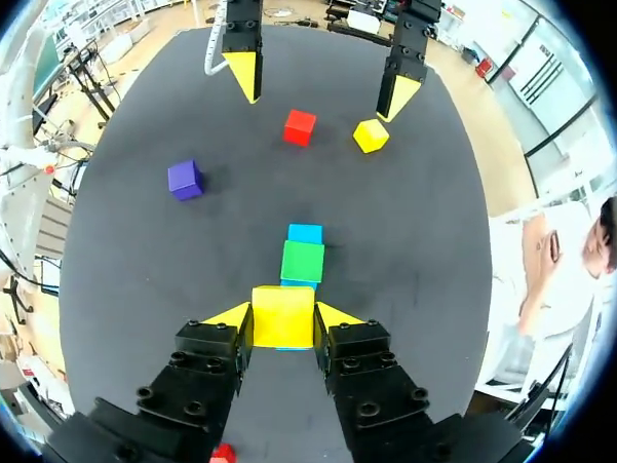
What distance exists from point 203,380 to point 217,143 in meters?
0.26

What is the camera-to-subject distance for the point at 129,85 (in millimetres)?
241

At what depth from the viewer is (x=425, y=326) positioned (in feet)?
0.74

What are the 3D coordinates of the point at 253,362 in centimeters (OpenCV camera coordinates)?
(-5.4, 13.5, 18.7)

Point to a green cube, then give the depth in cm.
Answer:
(303, 261), 16.2 cm

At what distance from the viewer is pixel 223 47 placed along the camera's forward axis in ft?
0.28

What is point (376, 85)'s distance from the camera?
308 millimetres

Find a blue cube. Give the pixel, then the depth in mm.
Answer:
(305, 235), 196 mm

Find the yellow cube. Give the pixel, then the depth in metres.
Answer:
(282, 314), 0.099 metres

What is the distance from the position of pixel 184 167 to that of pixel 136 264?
12.4cm

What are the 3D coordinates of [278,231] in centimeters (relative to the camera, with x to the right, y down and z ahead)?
(-3.1, 0.0, 22.4)

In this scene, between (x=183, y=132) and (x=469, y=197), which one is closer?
(x=183, y=132)

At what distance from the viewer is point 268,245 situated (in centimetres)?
21.8

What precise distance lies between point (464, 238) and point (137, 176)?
465 millimetres

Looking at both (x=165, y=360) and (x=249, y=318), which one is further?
(x=165, y=360)

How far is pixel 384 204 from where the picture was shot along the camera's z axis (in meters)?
0.25

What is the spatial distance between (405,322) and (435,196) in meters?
0.18

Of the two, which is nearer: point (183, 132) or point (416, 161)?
point (183, 132)

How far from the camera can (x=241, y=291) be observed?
0.20 metres

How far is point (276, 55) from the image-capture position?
29.3 centimetres
